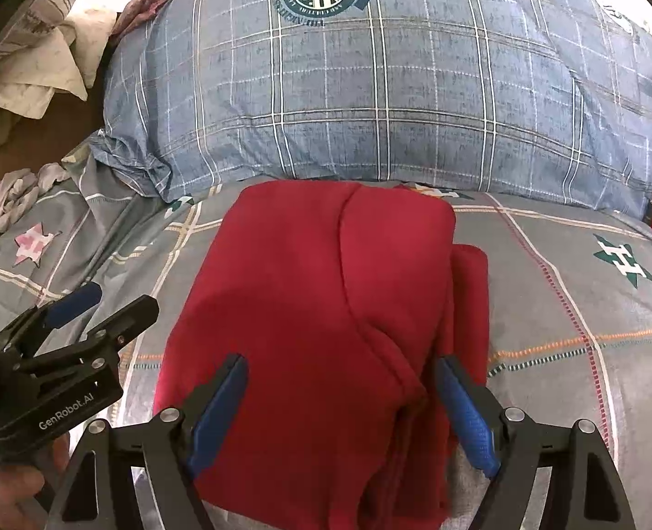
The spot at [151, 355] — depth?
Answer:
21.6 centimeters
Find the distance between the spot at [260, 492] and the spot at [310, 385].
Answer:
5.5 centimeters
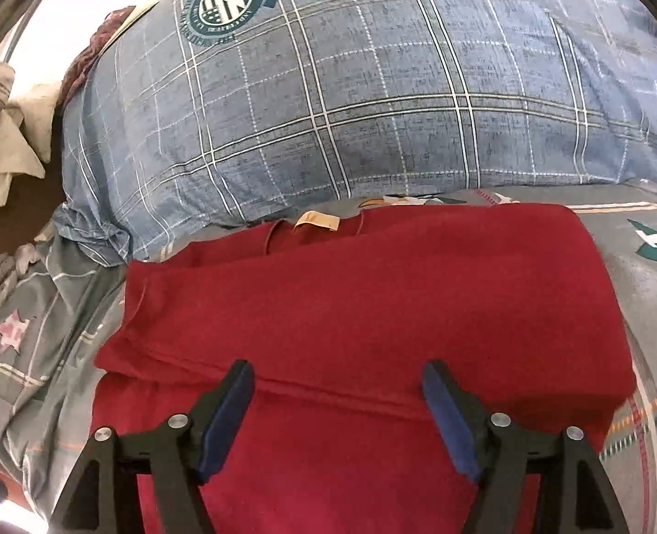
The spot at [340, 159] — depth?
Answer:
30.8 centimeters
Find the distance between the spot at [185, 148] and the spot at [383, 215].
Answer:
28.7 centimeters
